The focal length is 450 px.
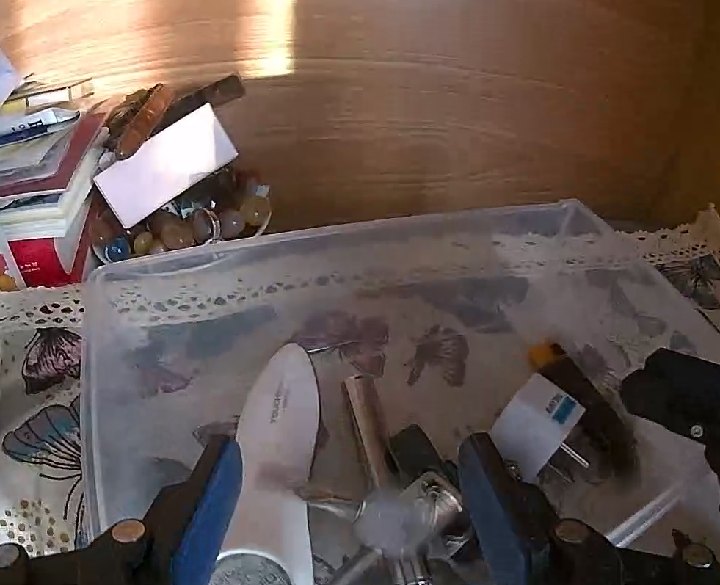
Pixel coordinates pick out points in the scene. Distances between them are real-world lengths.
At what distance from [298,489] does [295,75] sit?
24.3 cm

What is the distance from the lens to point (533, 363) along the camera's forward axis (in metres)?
0.232

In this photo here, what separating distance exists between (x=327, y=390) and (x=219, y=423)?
0.178 ft

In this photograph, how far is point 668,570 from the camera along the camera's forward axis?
0.058 meters

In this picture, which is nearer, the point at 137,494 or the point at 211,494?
the point at 211,494

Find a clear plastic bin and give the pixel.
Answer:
(146, 324)

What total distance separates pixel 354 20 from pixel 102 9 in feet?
0.516

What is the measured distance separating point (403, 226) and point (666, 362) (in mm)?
130

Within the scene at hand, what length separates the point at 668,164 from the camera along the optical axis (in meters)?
0.385

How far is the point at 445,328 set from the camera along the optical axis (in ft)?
0.836

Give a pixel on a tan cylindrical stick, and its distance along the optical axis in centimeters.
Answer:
(366, 420), 18.7 centimeters

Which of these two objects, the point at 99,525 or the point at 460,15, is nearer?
the point at 99,525

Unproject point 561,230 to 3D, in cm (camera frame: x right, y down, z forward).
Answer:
(12.1, -3.9, 25.0)

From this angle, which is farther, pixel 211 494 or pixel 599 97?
pixel 599 97

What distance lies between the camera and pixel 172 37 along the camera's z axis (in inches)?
8.87

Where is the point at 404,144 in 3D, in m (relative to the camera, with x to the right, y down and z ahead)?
(0.033, -0.110, 0.321)

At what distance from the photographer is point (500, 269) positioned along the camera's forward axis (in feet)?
0.981

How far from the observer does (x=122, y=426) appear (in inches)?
7.03

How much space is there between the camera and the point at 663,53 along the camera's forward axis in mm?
304
